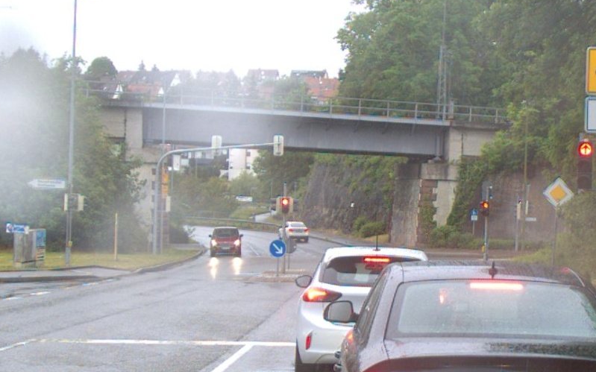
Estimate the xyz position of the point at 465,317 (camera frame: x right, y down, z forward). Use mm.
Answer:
(798, 598, 5694)

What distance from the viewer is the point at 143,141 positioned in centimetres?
7778

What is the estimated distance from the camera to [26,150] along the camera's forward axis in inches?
2573

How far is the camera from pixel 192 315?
80.7 feet

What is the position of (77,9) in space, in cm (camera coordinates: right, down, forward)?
(-823, -630, 4651)

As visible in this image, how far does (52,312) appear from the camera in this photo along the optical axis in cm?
2479

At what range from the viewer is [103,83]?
3027 inches

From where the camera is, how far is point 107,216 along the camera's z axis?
64813 millimetres

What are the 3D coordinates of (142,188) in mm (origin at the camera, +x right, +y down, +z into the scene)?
(-8737, 166, 69086)

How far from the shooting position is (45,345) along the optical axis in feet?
57.1

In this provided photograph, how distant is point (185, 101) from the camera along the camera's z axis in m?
77.8

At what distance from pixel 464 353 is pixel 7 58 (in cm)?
6963

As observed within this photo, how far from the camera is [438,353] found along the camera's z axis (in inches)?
224

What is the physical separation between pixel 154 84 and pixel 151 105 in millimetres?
1239
